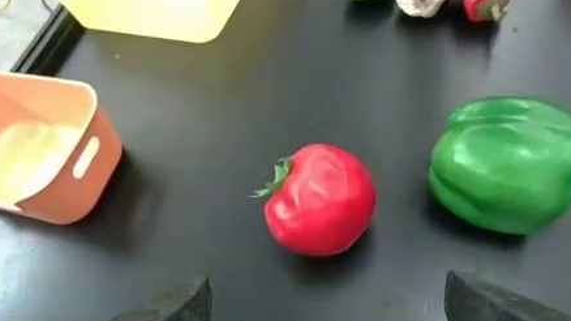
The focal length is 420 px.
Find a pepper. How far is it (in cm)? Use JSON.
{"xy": [509, 165], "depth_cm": 22.3}
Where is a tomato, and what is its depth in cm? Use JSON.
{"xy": [321, 201], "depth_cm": 23.6}
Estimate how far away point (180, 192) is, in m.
0.33
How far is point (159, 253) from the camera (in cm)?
30.9
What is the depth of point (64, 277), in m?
0.31
